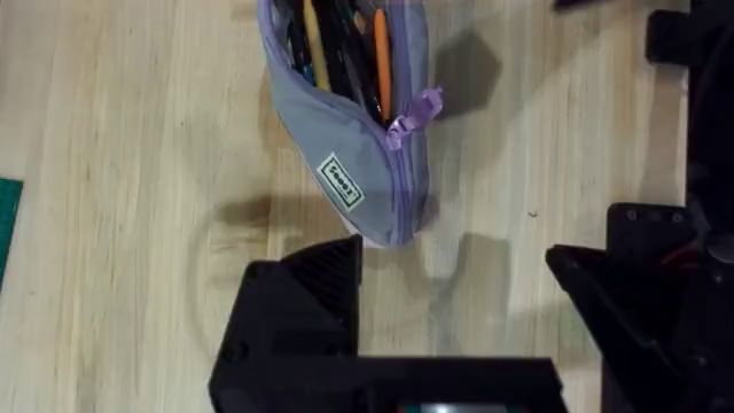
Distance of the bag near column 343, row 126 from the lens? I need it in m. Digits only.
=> 0.273
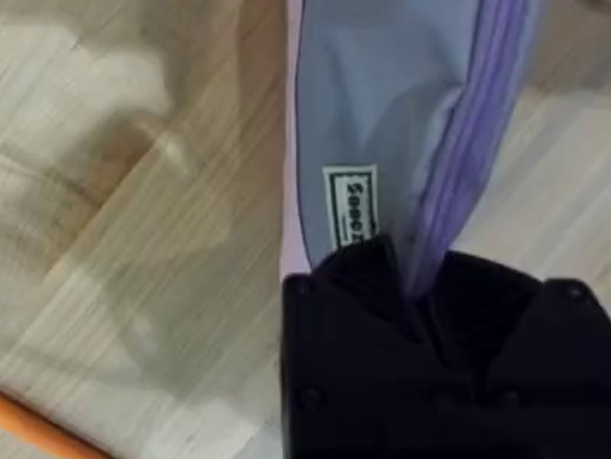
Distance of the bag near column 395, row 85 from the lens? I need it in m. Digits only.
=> 0.180
